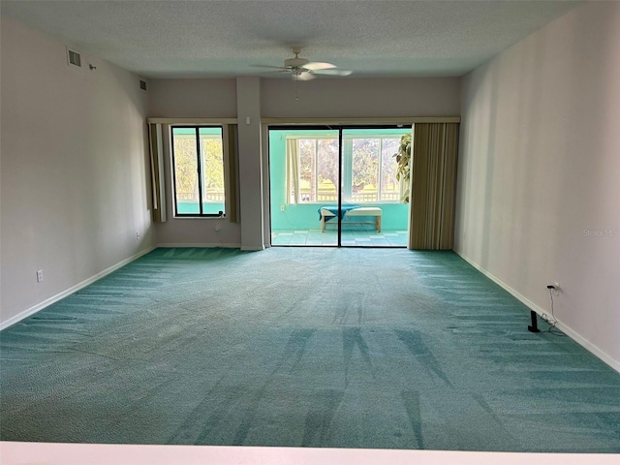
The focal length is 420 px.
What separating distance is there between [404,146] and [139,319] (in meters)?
5.73

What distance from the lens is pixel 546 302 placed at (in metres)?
3.82

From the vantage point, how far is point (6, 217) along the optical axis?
3.63 m

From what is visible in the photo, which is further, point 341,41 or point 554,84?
point 341,41

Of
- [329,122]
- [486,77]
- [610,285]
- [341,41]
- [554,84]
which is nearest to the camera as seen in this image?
[610,285]

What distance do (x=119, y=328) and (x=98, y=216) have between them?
6.92 ft

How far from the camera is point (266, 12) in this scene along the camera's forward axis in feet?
11.6

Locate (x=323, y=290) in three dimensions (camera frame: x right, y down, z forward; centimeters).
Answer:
(15, 64, 466)

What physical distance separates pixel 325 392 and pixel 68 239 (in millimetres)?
3490

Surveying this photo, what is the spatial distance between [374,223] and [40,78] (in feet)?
21.6

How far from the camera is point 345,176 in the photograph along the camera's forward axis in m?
9.35

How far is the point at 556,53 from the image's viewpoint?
12.1 feet

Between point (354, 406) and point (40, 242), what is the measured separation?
3470 millimetres

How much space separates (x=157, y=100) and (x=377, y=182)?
4880 mm

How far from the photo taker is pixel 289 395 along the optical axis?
255 centimetres

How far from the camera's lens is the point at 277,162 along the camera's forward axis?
9.24 m

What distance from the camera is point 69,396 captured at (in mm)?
2549

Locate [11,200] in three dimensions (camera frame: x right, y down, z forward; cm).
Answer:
(-263, -29, 368)

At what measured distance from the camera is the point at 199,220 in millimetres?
6988

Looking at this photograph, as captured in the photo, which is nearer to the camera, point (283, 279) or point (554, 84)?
point (554, 84)

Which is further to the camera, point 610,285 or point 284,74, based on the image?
point 284,74

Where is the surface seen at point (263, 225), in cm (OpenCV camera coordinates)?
(-76, -12, 693)

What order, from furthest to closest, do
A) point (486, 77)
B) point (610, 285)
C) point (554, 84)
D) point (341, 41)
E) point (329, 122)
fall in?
point (329, 122)
point (486, 77)
point (341, 41)
point (554, 84)
point (610, 285)
